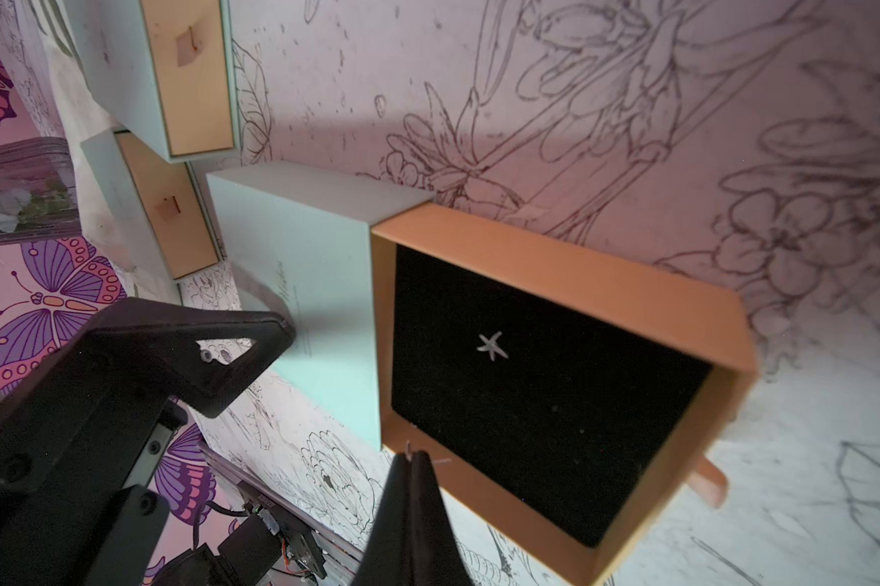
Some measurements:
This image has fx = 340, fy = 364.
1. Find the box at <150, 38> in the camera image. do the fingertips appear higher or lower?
lower
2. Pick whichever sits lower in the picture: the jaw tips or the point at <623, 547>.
the point at <623, 547>
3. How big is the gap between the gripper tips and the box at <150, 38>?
approx. 17.6 centimeters
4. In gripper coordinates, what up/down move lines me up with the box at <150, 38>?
10.9 centimeters up
